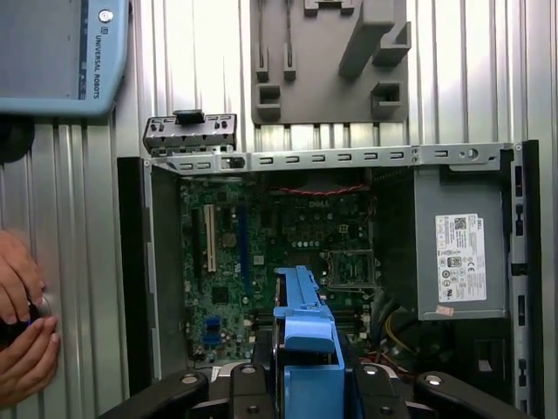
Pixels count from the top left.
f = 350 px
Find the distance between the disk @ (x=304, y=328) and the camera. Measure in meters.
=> 0.127 meters
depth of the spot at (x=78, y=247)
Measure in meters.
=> 0.474 meters
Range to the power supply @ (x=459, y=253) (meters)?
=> 0.305 meters
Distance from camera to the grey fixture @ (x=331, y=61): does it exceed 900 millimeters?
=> No
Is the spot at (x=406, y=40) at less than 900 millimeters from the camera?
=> Yes
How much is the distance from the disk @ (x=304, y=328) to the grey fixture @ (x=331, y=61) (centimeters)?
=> 41.2 centimeters
